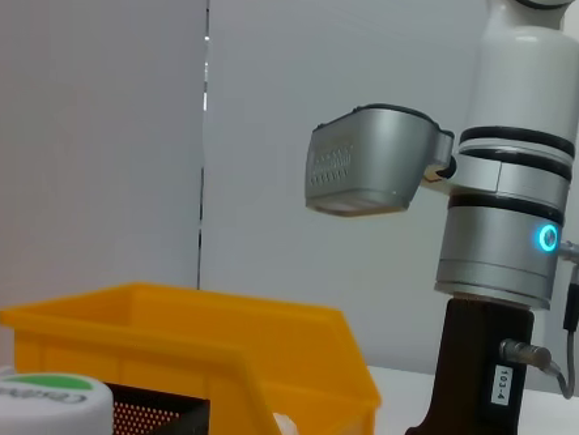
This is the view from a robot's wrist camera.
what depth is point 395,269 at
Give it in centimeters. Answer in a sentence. From the viewpoint of this photo, point 395,269 is 88.4 centimeters away.
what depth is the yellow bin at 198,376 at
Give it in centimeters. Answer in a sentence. From the viewpoint of this photo, the yellow bin at 198,376 is 45.7 centimeters away.
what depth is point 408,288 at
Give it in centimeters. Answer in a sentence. From the viewpoint of this photo, point 408,288 is 88.0 centimeters away.
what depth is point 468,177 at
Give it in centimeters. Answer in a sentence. From the viewpoint of this photo, point 468,177 is 39.5 centimeters away.
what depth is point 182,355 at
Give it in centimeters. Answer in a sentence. From the viewpoint of this photo, point 182,355 is 45.9 centimeters away.
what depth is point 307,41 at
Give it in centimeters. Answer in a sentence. From the viewpoint of this photo, point 307,41 is 89.9 centimeters away.
